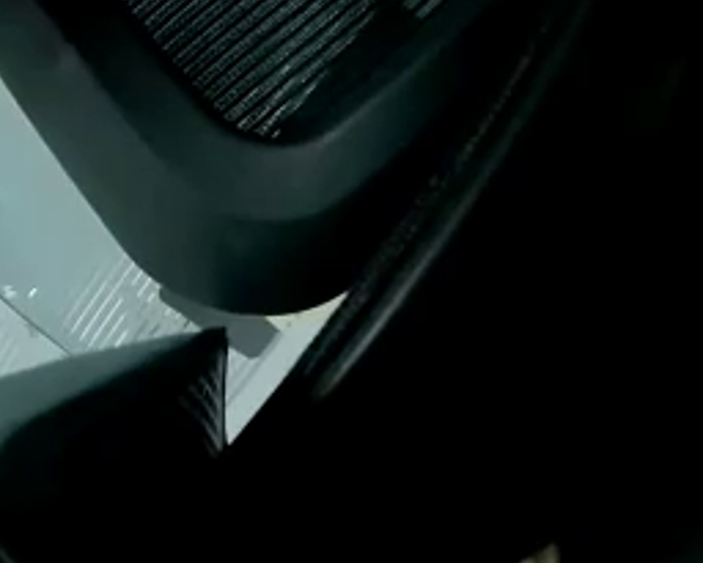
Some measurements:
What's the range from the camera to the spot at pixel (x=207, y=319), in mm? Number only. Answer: 851
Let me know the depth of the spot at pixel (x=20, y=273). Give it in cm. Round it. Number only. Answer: 77
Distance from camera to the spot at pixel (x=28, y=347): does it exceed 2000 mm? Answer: no
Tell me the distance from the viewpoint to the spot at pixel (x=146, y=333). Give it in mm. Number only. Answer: 852
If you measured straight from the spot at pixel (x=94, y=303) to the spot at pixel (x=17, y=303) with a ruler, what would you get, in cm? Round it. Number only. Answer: 18
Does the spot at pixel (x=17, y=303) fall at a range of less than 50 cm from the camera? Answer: no
